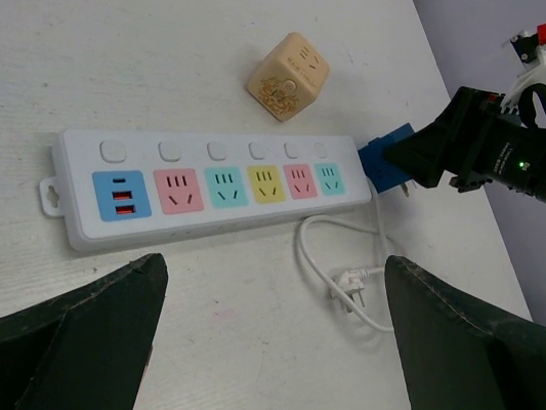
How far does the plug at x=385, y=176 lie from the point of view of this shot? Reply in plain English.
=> It's roughly 47.8 cm from the lens.
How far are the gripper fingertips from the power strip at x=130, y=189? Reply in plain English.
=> Distance is 16.3 cm.
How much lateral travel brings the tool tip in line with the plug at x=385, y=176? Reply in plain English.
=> Looks like 11.9 cm to the right.
